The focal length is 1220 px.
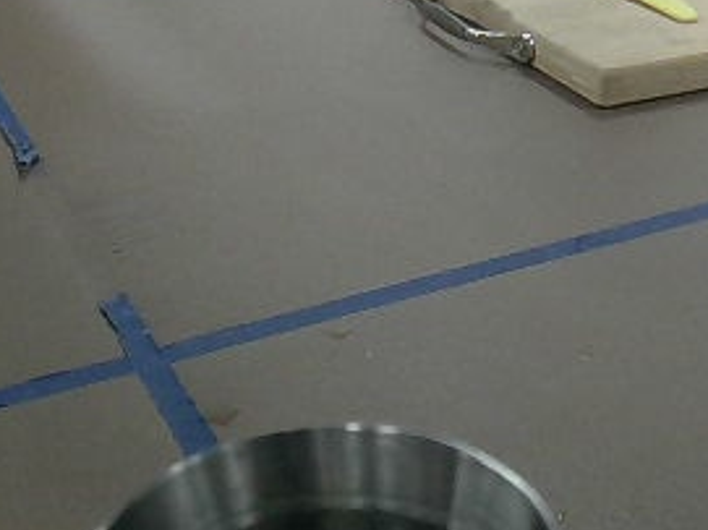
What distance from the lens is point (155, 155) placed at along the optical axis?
50.2 cm

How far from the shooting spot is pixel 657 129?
50.9 centimetres

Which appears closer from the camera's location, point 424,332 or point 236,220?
point 424,332

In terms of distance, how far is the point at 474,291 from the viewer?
397 millimetres

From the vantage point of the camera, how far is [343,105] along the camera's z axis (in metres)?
0.544

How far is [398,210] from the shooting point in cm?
45.1

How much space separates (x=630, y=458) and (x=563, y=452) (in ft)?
0.059

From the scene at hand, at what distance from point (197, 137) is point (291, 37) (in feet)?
0.414

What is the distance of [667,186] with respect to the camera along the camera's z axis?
46.1 centimetres

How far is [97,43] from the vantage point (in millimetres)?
627

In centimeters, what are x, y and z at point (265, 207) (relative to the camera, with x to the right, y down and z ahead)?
(-3.2, -2.1, 45.8)

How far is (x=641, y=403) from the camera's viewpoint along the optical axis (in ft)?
1.104

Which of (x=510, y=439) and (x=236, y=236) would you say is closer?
(x=510, y=439)

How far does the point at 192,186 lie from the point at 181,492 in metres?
0.346

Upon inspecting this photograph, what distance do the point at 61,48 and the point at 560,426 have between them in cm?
38.4

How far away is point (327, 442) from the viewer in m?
0.140

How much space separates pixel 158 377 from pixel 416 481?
0.230m

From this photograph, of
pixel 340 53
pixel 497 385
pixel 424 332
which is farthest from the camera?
pixel 340 53

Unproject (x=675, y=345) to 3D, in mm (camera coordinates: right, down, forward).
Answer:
(97, 24, 362)

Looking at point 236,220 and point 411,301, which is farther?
point 236,220

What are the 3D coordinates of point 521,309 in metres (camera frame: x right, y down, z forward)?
(0.053, 0.014, 0.386)

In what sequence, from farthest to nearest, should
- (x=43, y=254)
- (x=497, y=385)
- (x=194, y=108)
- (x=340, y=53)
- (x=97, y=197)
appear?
1. (x=340, y=53)
2. (x=194, y=108)
3. (x=97, y=197)
4. (x=43, y=254)
5. (x=497, y=385)

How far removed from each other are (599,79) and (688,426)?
231mm
